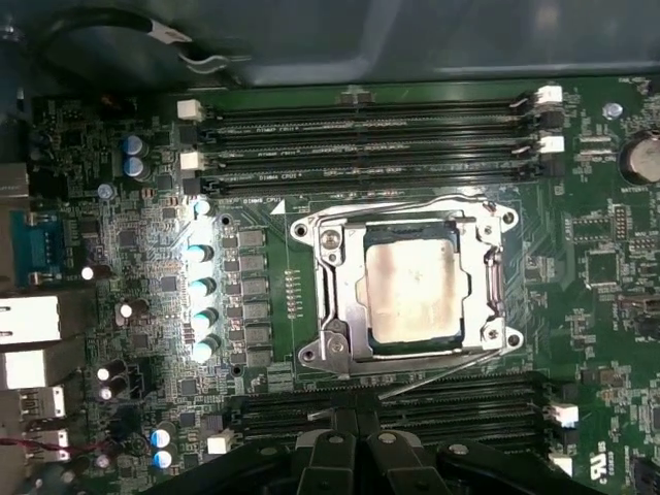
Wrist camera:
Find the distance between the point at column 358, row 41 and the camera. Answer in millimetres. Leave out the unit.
151

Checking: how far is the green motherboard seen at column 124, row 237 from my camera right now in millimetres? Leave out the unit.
177

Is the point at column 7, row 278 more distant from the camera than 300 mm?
no

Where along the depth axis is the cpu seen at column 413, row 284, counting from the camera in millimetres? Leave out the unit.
178

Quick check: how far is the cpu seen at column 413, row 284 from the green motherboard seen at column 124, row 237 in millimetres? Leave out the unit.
128

